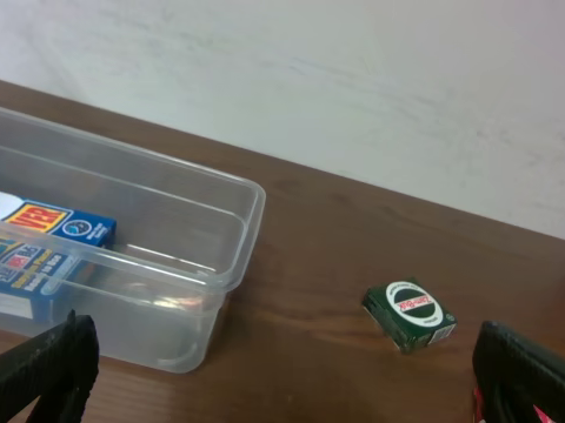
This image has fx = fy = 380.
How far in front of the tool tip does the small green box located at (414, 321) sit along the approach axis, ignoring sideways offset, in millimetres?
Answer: 193 mm along the approach axis.
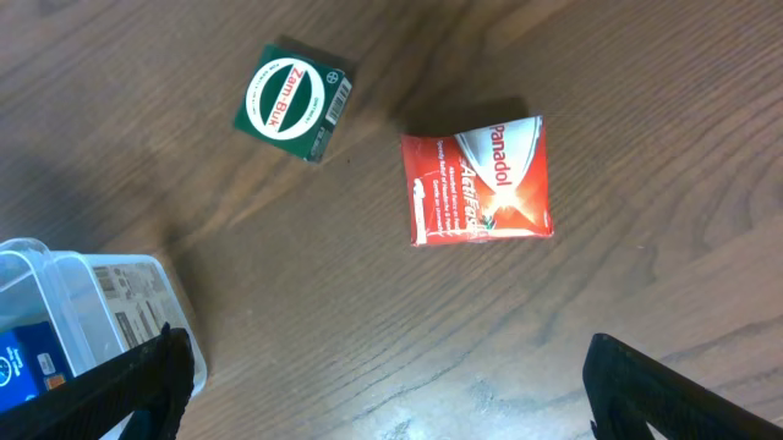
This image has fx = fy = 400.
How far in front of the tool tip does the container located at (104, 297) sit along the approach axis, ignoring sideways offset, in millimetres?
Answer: 126 mm along the approach axis.
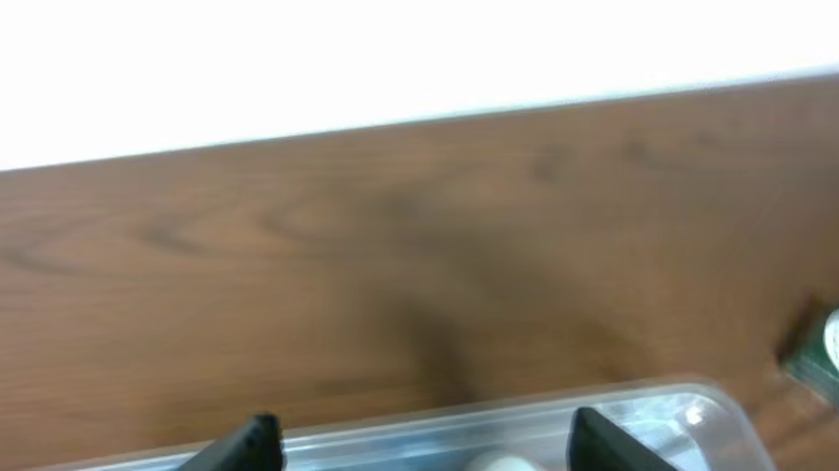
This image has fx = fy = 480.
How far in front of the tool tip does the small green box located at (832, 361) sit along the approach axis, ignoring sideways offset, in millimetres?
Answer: 175 mm along the approach axis.
